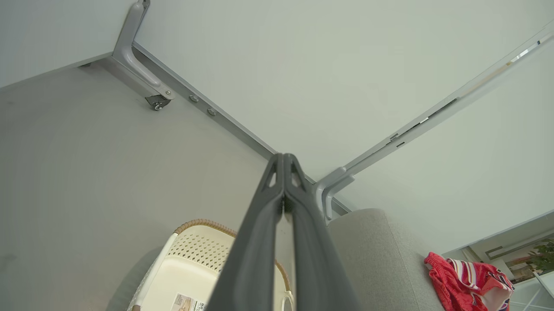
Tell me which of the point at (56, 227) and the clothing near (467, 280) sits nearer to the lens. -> point at (56, 227)
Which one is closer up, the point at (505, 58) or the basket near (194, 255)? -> basket near (194, 255)
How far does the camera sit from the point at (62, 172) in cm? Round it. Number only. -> 43
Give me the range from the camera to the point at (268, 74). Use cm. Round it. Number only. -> 74
